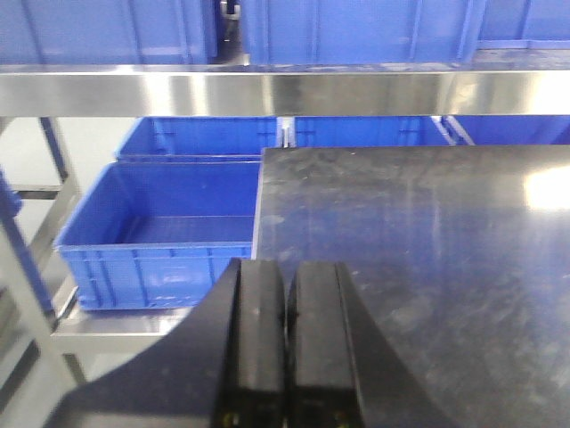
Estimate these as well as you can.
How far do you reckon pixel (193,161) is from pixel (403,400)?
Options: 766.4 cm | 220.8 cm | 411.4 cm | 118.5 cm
118.5 cm
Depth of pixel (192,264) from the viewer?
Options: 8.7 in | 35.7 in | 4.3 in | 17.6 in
35.7 in
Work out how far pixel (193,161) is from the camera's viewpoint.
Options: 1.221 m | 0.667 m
1.221 m
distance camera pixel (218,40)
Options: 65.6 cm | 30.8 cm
65.6 cm
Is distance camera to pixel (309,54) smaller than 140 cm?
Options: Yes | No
Yes
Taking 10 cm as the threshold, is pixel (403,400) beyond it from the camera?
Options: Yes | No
No
